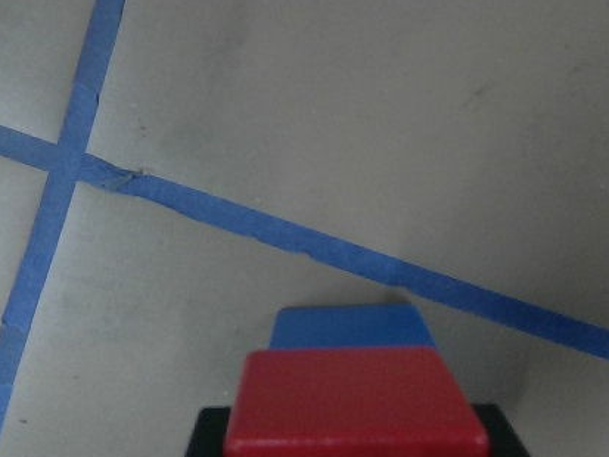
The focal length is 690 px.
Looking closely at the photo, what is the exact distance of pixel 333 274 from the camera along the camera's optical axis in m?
0.236

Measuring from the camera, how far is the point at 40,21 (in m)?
0.223

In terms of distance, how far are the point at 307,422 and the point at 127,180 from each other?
12.3cm

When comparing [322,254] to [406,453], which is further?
[322,254]

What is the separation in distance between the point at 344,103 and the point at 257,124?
1.17 inches

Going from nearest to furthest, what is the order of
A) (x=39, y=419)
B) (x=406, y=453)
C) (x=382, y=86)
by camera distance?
(x=406, y=453), (x=382, y=86), (x=39, y=419)

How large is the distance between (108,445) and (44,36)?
0.145 m

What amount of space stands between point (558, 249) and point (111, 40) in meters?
0.165

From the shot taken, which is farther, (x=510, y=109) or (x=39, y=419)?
(x=39, y=419)

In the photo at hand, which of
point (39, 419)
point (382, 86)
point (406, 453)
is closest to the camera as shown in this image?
point (406, 453)

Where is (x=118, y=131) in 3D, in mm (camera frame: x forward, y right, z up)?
(229, -63, 33)

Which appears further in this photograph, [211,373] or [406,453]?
[211,373]

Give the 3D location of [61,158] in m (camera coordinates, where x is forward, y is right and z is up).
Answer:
(0.231, -0.083, 0.024)

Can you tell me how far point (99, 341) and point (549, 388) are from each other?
15.7 centimetres

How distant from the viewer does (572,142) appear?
0.742 ft

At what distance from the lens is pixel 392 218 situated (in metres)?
0.232

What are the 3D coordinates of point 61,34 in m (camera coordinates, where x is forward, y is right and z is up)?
(0.224, -0.081, 0.064)

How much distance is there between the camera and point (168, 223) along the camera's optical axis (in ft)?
0.768

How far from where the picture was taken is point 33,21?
22.3 centimetres

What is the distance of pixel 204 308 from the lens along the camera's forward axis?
9.41 inches

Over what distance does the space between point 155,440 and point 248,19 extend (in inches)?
5.91

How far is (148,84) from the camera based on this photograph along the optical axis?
0.226 metres

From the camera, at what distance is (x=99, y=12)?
0.222 metres
